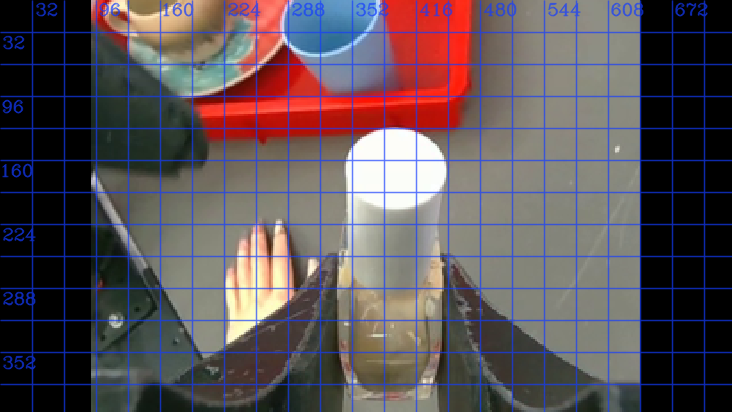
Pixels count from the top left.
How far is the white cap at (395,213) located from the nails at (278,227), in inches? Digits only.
18.4
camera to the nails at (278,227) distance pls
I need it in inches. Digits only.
21.2
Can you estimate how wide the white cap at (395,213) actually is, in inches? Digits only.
0.6
